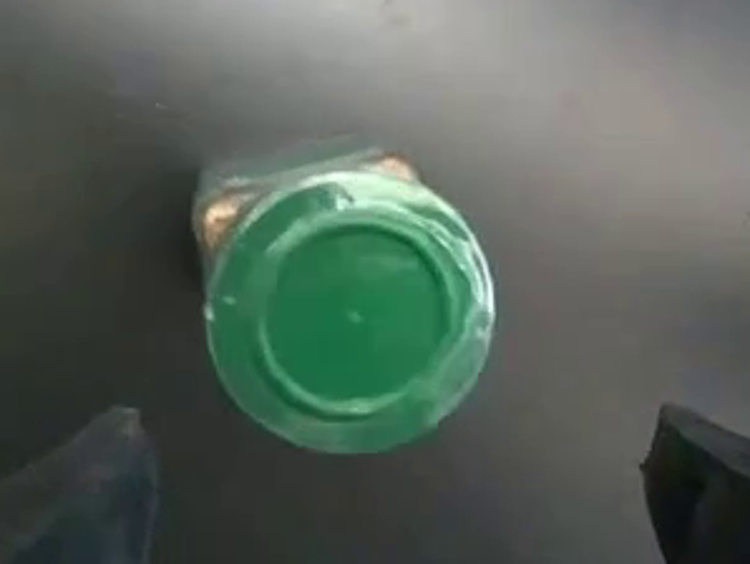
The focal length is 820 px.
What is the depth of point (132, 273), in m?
0.226
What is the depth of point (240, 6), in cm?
21.2
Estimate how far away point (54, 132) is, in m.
0.214
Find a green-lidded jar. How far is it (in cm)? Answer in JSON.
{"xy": [343, 313], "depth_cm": 12.2}
